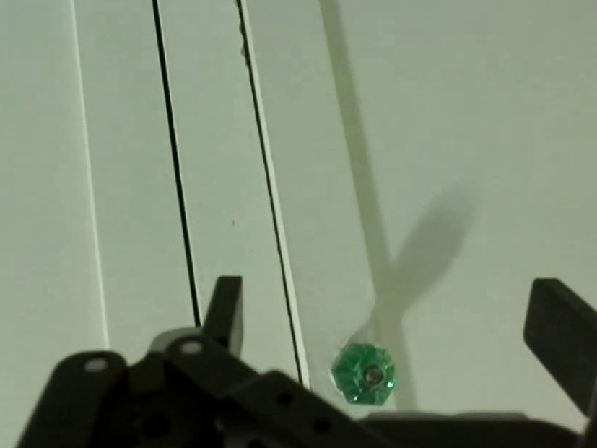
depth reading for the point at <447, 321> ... 0.288 m
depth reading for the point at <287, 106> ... 0.302 m
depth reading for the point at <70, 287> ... 0.250 m
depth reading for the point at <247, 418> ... 0.087 m
